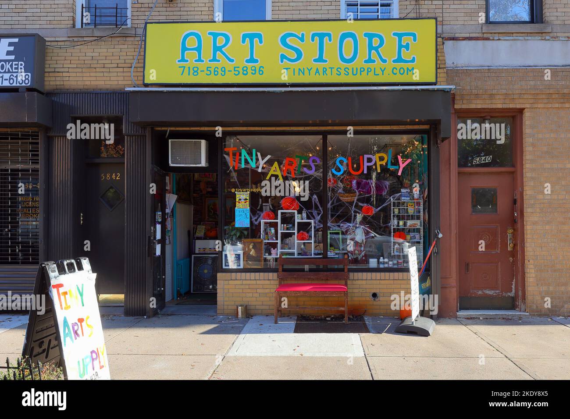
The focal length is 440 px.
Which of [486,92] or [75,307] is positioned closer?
[75,307]

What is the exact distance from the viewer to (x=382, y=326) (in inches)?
260

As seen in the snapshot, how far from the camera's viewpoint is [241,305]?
7.25 metres

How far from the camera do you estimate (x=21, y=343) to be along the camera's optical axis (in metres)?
5.85

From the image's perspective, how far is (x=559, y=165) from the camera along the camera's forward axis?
7215mm

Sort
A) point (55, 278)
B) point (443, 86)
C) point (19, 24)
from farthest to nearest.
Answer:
point (19, 24) → point (443, 86) → point (55, 278)

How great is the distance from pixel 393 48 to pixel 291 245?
3547mm

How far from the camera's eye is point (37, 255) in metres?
7.61

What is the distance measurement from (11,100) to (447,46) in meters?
7.17

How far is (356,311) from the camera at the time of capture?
7.20m

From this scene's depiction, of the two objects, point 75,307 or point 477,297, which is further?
point 477,297

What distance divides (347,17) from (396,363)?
17.9 ft

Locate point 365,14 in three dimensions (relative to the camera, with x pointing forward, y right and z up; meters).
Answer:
(7.59, 1.38, 3.37)

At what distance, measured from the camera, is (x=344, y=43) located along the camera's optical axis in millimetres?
6824

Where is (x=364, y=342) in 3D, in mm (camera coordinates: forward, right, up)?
(5879, 1059, -1776)

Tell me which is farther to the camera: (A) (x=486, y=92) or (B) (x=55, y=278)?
(A) (x=486, y=92)

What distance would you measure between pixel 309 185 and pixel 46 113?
450 centimetres

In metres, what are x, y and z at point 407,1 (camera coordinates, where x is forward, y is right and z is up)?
(7.37, 2.05, 3.50)

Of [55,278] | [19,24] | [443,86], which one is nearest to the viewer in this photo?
[55,278]

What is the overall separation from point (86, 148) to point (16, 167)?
1259mm

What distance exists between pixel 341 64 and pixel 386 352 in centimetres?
427

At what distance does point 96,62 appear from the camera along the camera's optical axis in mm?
7449

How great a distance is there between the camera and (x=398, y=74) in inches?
267
